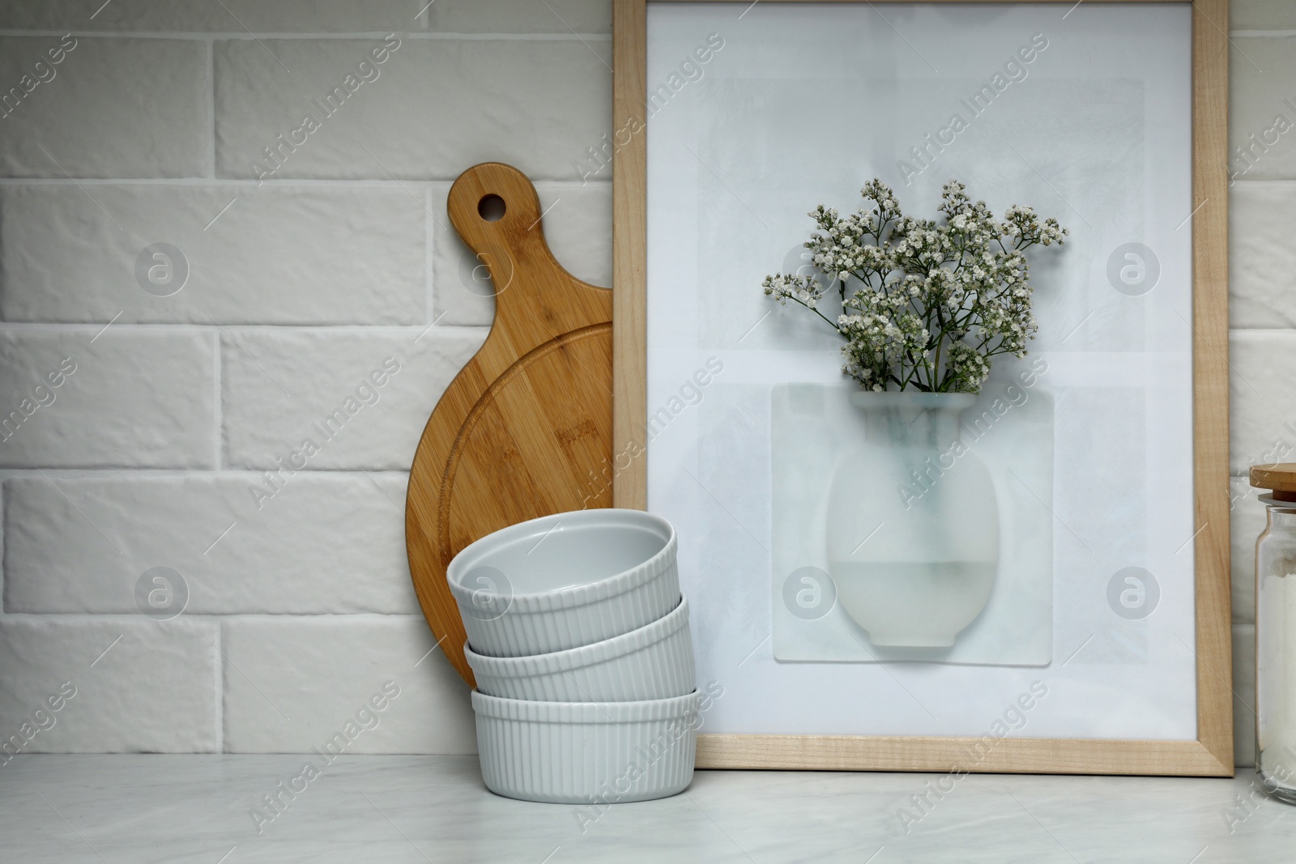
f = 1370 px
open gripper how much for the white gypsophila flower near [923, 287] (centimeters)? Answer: 12.0
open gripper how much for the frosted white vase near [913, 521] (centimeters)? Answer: 7.9
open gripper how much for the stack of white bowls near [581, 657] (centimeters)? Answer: 9.2
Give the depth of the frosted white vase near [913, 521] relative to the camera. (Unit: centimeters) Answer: 63.6
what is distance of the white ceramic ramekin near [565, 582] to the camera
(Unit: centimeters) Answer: 62.8
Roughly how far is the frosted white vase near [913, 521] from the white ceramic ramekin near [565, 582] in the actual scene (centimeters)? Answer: 16.3
